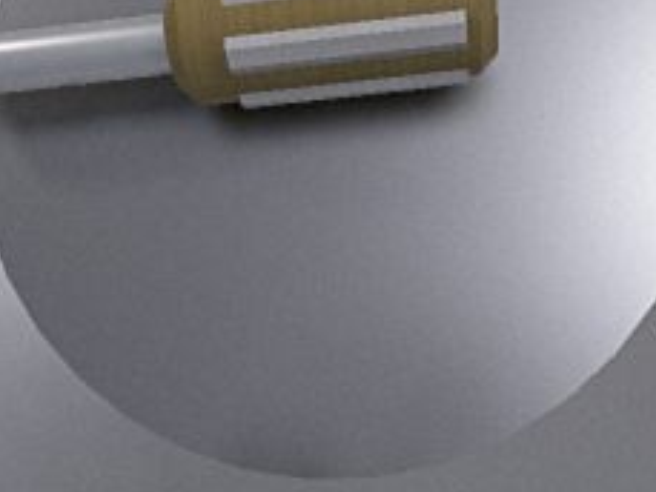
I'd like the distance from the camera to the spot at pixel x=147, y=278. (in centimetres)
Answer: That's 17 centimetres.
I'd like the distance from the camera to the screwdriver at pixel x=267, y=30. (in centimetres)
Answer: That's 15 centimetres.
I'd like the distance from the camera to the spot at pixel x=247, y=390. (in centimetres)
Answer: That's 17 centimetres.
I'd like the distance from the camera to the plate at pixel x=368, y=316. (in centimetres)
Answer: That's 17 centimetres.
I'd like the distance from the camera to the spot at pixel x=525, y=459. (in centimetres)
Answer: That's 16 centimetres.
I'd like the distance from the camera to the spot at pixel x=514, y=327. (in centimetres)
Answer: That's 17 centimetres.
